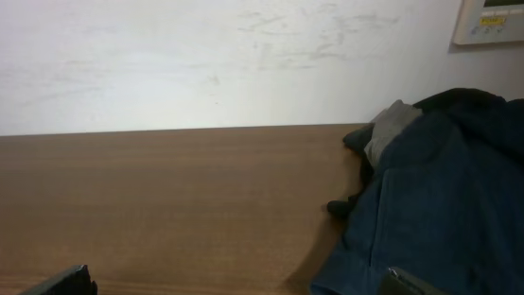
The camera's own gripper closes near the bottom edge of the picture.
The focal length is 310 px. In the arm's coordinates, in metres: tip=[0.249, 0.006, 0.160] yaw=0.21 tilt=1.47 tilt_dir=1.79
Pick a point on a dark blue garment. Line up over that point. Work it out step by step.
Dark blue garment: pixel (444, 218)
Spot straight below the gripper: below the picture
Offset right in the picture ~ 0.188 m
Offset up in the picture ~ 0.159 m
Picture right, in the arm's axes = (cos(yaw), sin(yaw)) = (cos(0.21), sin(0.21)) = (0.978, 0.208)
Picture up, in the arm's axes = (-sin(yaw), cos(yaw)) = (-0.208, 0.978)
Move = offset right * picture right + offset up * picture up = 0.188 * (0.978, 0.208) + 0.159 * (-0.208, 0.978) = (0.151, 0.195) m
Goal = tip + move = (0.249, 0.006) + (0.151, 0.195) = (0.400, 0.201) m
Length of the move = sqrt(0.151**2 + 0.195**2) = 0.247 m
Lined up to begin with (within 0.02 m)? 0.247 >= 0.02, so no
